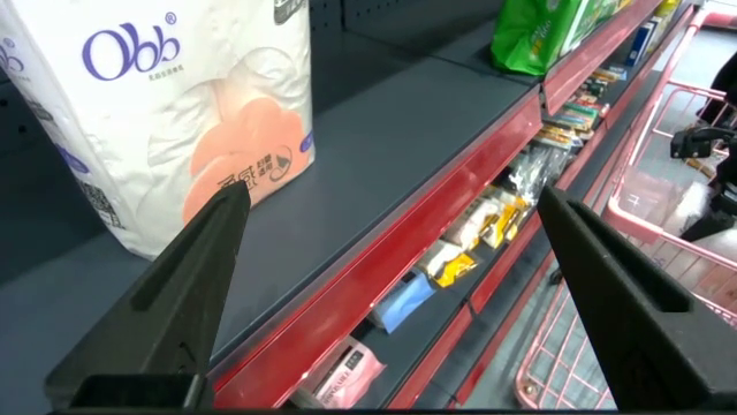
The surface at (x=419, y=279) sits 72.5 centimetres from the camera.
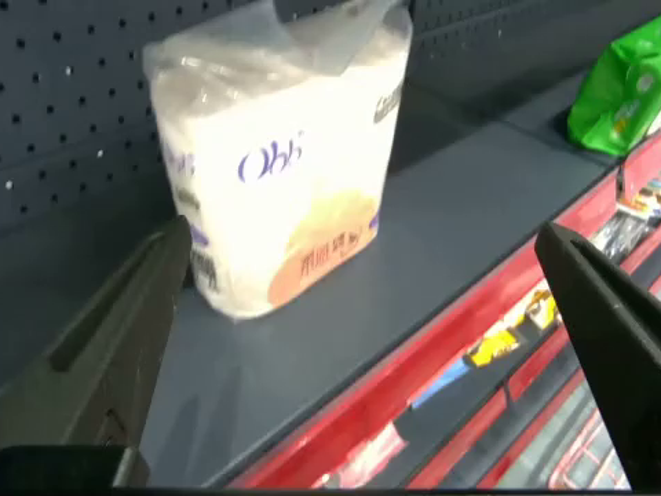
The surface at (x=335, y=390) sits 30.3 centimetres from the camera.
